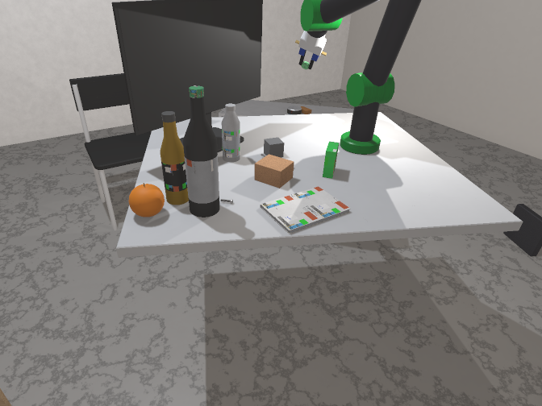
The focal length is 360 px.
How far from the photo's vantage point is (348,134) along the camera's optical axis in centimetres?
125.3

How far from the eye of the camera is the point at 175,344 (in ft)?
5.113

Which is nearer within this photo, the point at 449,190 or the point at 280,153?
the point at 449,190

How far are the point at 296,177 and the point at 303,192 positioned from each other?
3.94 inches

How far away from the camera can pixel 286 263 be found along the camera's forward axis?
80.16 inches

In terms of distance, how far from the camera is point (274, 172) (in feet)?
3.217

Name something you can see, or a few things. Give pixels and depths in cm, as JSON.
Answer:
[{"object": "bottle", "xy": [201, 159], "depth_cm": 78.2}, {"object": "box", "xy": [330, 159], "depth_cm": 102.7}]

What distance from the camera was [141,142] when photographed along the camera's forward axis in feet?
7.418

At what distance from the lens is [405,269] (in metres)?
2.046

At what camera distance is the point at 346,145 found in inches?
47.71

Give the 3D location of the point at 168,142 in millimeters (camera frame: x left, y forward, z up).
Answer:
(240, 824, 141)

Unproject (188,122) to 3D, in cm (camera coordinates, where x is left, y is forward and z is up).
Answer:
(33.0, 141.2, 32.4)

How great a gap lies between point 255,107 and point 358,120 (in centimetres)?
116.7

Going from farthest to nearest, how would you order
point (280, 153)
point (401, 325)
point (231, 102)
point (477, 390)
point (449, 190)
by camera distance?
1. point (401, 325)
2. point (477, 390)
3. point (231, 102)
4. point (280, 153)
5. point (449, 190)

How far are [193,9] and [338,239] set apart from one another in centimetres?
75.0

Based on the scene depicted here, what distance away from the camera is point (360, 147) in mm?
1188

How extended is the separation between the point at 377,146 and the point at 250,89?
0.492 meters
